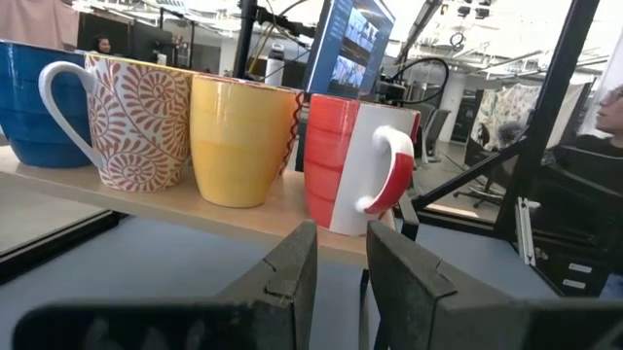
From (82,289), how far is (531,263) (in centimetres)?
74.2

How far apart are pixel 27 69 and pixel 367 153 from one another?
272 millimetres

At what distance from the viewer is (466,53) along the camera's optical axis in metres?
4.32

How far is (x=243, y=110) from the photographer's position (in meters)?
0.23

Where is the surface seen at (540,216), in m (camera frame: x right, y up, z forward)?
(0.606, -0.103, 0.834)

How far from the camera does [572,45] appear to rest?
64.1 cm

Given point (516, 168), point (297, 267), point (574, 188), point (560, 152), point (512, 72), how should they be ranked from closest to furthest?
point (297, 267) < point (516, 168) < point (574, 188) < point (560, 152) < point (512, 72)

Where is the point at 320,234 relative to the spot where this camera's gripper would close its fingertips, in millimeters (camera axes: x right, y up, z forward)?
(-5, -25, 133)

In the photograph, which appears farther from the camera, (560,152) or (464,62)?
(464,62)

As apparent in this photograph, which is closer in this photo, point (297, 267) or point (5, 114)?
point (297, 267)

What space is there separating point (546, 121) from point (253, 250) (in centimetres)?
66.9

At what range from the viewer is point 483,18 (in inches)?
161.10

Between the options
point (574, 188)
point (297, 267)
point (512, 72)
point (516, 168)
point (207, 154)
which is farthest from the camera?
point (512, 72)

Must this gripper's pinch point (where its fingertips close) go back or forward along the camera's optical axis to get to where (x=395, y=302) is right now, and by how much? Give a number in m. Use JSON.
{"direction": "back", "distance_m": 0.031}

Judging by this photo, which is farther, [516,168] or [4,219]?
[516,168]

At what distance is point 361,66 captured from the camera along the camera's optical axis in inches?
50.62

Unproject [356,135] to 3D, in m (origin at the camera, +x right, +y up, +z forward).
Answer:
(0.028, 0.028, 0.211)

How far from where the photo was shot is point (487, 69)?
14.054 ft

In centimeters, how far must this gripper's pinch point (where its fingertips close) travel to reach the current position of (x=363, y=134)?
11.3

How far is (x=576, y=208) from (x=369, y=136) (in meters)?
0.84

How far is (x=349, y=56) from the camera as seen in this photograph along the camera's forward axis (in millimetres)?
1156

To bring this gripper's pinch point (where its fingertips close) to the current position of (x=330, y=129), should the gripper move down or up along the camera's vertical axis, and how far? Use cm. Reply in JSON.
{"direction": "up", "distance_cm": 5.3}

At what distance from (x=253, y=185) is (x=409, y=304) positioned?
0.20 meters

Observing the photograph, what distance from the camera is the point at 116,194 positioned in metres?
0.25

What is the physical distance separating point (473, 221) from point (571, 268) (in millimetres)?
224

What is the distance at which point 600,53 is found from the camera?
3.12m

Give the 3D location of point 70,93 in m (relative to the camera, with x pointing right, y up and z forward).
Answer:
(-0.193, 0.067, 0.247)
